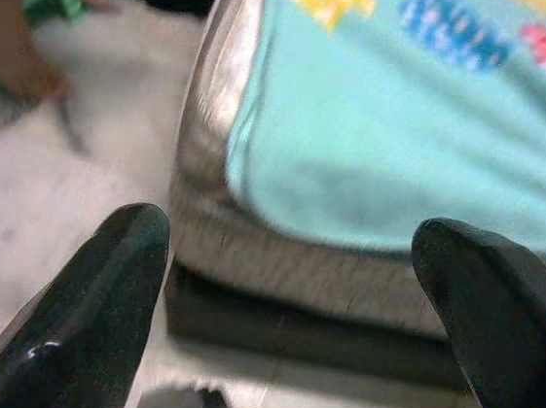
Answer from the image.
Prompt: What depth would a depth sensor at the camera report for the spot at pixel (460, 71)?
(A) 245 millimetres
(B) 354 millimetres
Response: (B)

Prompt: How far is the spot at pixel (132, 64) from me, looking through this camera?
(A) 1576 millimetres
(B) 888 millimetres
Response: (B)

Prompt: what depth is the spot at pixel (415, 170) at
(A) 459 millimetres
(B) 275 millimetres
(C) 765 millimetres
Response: (B)

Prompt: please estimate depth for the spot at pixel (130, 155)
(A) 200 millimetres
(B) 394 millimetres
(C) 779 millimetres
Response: (C)

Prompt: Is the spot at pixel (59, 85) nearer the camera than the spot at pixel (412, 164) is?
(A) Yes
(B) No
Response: (B)

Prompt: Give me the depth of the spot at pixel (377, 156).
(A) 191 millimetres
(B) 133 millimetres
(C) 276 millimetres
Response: (C)

